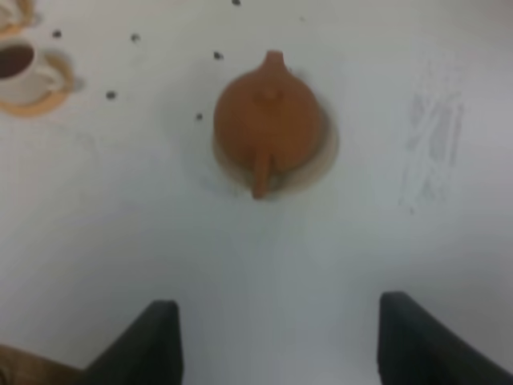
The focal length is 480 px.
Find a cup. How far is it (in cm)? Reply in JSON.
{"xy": [20, 69], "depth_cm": 42.0}
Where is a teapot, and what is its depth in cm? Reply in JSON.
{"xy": [268, 120], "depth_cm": 36.2}
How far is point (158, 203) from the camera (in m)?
0.41
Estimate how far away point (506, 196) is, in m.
0.40
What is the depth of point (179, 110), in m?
0.45
